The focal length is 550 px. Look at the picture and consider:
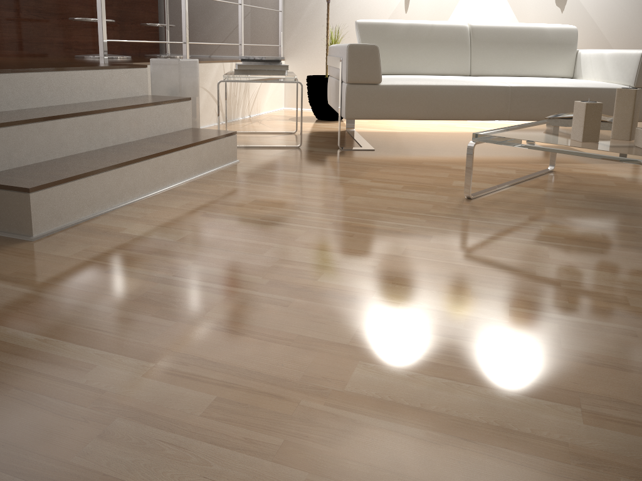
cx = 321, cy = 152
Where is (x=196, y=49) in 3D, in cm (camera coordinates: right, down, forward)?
(-119, -99, 525)

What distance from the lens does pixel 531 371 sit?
3.16 feet

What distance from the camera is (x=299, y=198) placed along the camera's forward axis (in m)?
2.03

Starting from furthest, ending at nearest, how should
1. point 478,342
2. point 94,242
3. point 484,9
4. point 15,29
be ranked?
point 484,9, point 15,29, point 94,242, point 478,342

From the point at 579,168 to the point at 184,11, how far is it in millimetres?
2475

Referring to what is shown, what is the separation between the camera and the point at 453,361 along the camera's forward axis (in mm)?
986

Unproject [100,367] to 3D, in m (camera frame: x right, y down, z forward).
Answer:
(-0.38, 0.37, 0.95)

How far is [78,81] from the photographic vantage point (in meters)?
2.33

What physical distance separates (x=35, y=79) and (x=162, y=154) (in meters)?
0.57

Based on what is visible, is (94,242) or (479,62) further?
(479,62)

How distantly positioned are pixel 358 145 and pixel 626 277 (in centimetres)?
193

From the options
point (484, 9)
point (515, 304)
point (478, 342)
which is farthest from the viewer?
point (484, 9)

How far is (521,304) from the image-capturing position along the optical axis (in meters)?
1.22

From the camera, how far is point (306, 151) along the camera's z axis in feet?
9.71

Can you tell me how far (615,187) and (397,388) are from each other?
1.81m

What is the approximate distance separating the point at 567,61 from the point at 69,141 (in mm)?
2997

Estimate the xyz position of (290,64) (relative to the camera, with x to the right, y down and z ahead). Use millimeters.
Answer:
(-274, -798, 4944)

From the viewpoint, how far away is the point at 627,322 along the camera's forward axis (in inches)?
45.1

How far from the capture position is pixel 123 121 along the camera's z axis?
7.35ft

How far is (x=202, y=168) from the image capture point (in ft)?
7.80

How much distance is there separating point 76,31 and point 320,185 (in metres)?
3.00

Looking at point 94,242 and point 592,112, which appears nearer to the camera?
point 94,242

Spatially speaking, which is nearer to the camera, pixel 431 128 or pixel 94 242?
pixel 94 242
